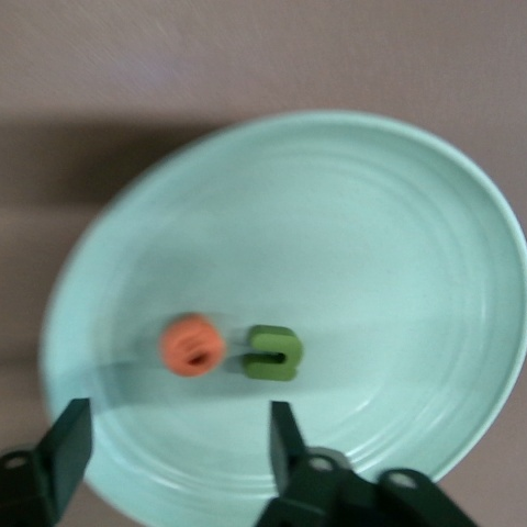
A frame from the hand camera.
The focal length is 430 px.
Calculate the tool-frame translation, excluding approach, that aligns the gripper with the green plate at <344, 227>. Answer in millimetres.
right by 65, then up by 73
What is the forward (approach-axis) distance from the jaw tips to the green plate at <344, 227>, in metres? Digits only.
0.018
